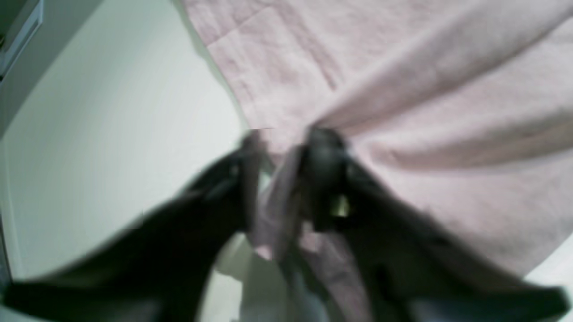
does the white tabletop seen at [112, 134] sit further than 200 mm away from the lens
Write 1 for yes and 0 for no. 1
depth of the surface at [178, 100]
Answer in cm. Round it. Roughly 21 cm from the viewpoint.
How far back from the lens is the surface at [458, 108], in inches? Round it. The depth is 5 in.
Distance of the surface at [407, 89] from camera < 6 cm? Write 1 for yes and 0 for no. 0
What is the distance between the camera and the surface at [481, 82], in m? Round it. 0.12 m, roughly.
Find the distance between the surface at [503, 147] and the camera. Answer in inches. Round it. Roughly 4 in.
